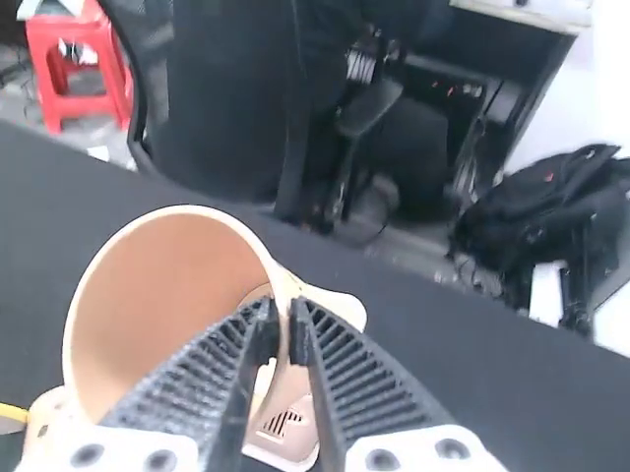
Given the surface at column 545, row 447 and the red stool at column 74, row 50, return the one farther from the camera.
the red stool at column 74, row 50
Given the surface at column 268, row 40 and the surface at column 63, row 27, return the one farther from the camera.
the surface at column 63, row 27
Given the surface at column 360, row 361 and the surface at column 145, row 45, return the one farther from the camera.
the surface at column 145, row 45
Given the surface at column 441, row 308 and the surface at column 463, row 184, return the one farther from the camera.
the surface at column 463, row 184
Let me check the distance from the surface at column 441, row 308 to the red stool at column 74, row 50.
185.0 centimetres
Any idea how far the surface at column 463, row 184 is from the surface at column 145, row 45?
88.9 centimetres
